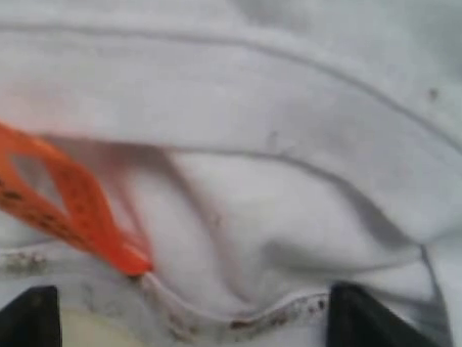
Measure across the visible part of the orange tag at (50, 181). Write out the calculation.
Physical span ≈ 1.3 cm
Opposite edges: (28, 223), (65, 154)
Span in the image = √((65 − 28)² + (223 − 154)²) = 78 px
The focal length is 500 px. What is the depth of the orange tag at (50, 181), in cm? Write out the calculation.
Distance from the camera = focal length × physical span / span in the image = 500 × 1.3 / 78 = 8.3 cm
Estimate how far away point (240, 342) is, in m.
0.105
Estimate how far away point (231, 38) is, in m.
0.065
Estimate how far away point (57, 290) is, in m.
0.106
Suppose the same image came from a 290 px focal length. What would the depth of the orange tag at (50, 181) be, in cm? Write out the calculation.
Distance from the camera = focal length × physical span / span in the image = 290 × 1.3 / 78 = 4.8 cm
